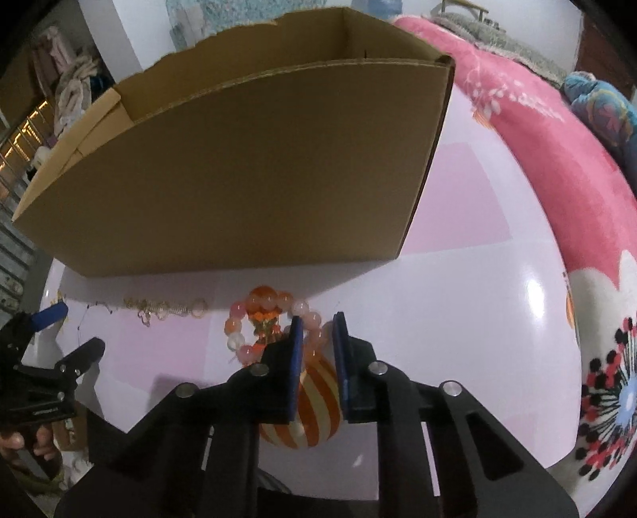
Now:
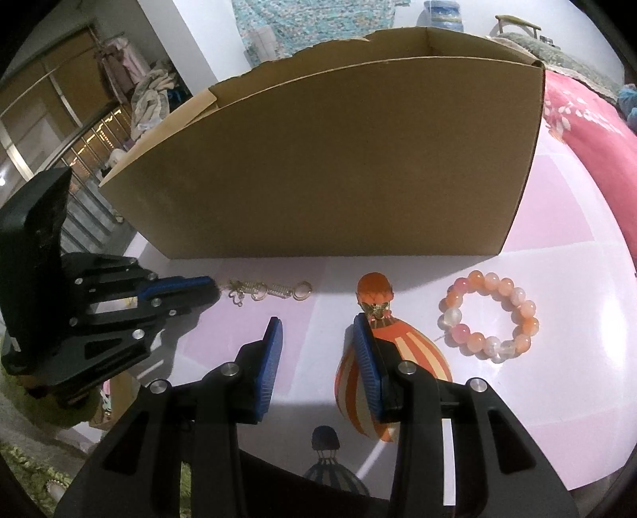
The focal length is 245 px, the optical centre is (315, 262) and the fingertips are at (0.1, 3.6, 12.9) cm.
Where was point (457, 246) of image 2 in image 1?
[352, 253]
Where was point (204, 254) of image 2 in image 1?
[117, 273]
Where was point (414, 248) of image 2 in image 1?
[309, 258]
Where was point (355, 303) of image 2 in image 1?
[246, 319]
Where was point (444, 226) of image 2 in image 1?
[339, 234]
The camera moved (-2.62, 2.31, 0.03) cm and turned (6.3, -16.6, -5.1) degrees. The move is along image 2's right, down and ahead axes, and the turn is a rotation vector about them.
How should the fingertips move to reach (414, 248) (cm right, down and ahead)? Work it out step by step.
Match in image 1: (309, 258)
Lens distortion: too large to triangulate
Depth by eye ≈ 13.6 cm
Right of the camera ≈ 5.8 cm
Down from the camera ≈ -0.8 cm
Offset = (right, down, depth) - fingertips = (5.8, -0.8, 13.6) - (0.1, 3.6, 12.9) = (5.7, -4.4, 0.7) cm
Would closing now pinch that exact spot? no
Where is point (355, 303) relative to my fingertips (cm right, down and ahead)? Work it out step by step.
Match in image 1: (246, 319)
Lens distortion: too large to triangulate
Depth by eye ≈ 13.9 cm
Right of the camera = (x - centre x) · depth / focal length = (355 - 315) · 13.9 / 245 = 2.3 cm
Down from the camera = (y - centre y) · depth / focal length = (303 - 262) · 13.9 / 245 = 2.3 cm
Offset = (right, down, depth) - fingertips = (2.3, 2.3, 13.9) - (0.1, 3.6, 12.9) = (2.2, -1.3, 1.0) cm
Would closing now pinch that exact spot? maybe
